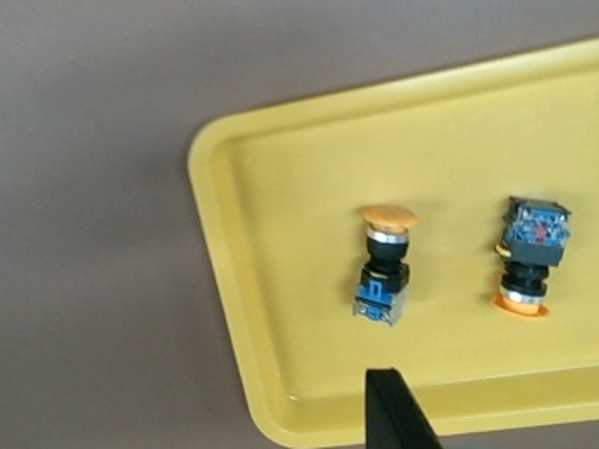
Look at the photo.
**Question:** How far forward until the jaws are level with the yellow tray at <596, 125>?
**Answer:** ~0.28 metres.

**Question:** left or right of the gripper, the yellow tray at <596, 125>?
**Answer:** Right.

